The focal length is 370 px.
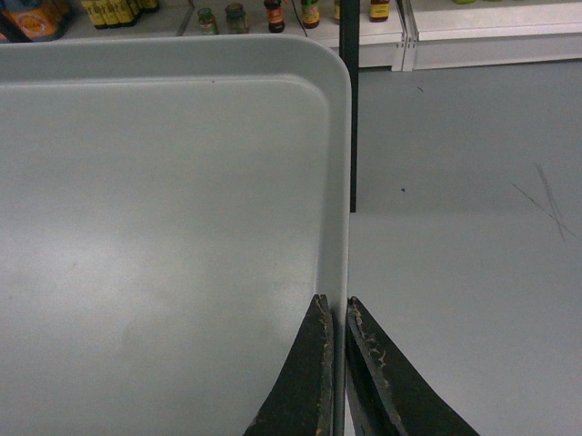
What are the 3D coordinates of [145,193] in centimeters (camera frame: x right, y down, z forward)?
(-5.4, -1.1, 12.8)

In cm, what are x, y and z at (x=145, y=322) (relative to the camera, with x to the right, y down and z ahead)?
(-4.5, 2.9, 10.7)

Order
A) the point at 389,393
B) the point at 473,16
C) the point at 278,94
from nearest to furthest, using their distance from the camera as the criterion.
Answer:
1. the point at 389,393
2. the point at 278,94
3. the point at 473,16

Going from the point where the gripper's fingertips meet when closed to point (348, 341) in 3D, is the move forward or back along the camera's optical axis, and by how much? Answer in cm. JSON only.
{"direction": "back", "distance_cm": 1.9}

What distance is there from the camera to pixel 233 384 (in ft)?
0.320

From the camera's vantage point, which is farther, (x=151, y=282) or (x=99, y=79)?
(x=99, y=79)

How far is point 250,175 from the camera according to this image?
0.131 meters

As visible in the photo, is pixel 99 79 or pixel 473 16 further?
pixel 473 16

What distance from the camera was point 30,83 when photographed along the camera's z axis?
163 mm

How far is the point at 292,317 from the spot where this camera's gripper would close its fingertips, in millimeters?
12

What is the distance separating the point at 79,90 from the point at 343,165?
0.402 ft

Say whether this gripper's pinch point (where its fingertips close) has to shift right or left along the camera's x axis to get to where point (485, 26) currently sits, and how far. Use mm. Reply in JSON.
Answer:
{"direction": "right", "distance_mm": 668}

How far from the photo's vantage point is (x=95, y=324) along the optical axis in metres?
0.109

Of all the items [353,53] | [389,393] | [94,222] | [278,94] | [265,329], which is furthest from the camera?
[353,53]

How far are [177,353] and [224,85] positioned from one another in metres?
0.110

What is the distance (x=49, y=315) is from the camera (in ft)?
0.367

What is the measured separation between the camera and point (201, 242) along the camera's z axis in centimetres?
11.8

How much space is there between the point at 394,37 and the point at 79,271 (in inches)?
57.98

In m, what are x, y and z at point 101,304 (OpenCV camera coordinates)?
(-0.060, 0.025, 0.111)

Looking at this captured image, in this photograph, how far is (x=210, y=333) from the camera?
0.104m

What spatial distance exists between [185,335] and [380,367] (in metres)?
0.059

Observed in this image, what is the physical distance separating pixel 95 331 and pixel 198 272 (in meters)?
0.034

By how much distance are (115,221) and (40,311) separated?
0.035m

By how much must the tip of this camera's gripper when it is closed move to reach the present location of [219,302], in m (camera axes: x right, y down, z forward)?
(-0.032, 0.000, 0.007)

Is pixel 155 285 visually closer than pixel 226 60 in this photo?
Yes

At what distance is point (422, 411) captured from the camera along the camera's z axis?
6.2cm

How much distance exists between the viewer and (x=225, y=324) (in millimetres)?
105
